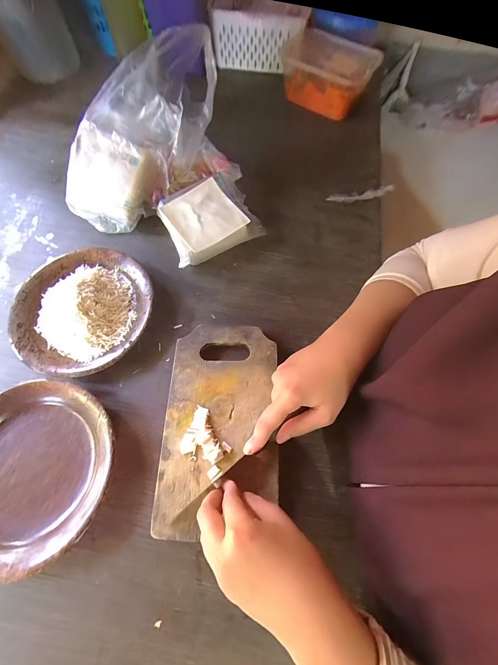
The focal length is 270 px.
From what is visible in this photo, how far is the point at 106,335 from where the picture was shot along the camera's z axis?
0.348 meters

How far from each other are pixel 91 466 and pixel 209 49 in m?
0.578

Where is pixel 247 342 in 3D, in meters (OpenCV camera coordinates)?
(-0.002, 0.013, 0.347)

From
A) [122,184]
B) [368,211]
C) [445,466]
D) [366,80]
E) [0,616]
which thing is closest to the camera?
[445,466]

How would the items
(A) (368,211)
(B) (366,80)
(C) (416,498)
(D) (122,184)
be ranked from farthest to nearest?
(B) (366,80), (A) (368,211), (D) (122,184), (C) (416,498)

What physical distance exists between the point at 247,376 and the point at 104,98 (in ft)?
1.490

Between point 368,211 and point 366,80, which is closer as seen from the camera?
point 368,211

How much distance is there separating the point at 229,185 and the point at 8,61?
62.0 cm

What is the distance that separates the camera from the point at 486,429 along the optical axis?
17.8 cm

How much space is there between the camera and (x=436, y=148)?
2.349ft

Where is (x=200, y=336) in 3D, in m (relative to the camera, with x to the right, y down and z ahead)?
(-0.064, 0.006, 0.351)

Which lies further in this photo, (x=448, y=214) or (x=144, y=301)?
(x=448, y=214)

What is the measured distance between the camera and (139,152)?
1.289 ft

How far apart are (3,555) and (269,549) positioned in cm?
27.4

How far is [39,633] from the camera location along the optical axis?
259 millimetres

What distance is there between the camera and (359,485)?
26.4cm

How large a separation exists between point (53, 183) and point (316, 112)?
533mm

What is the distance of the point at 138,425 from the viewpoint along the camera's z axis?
32.9 centimetres

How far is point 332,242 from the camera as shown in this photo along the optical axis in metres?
0.436

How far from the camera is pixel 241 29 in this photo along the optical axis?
0.516 m

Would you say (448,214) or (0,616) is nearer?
(0,616)

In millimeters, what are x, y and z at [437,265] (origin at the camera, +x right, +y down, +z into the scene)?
(222, -78, 312)

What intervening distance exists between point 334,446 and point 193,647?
0.235 m
